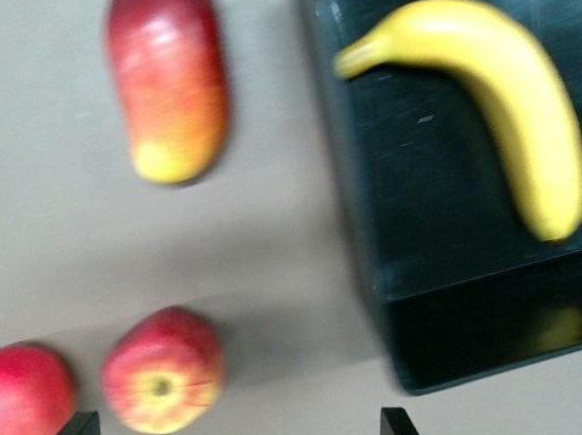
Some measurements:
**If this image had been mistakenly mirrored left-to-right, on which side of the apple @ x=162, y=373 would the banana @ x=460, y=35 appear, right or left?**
left

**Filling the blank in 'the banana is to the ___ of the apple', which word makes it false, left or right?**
left

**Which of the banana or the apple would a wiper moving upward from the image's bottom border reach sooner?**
the apple

